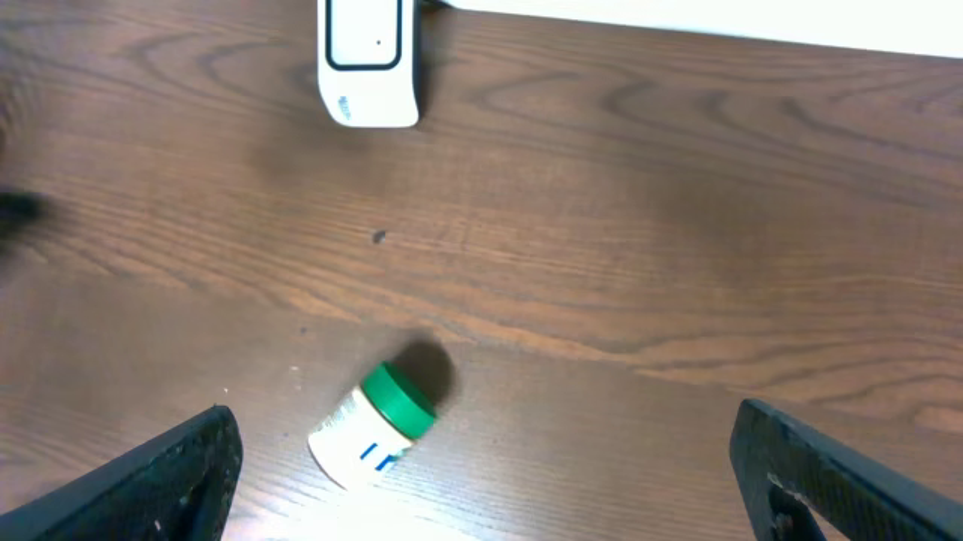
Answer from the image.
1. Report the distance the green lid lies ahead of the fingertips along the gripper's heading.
About 23.1 cm
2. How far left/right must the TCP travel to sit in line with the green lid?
6.6 cm to the left
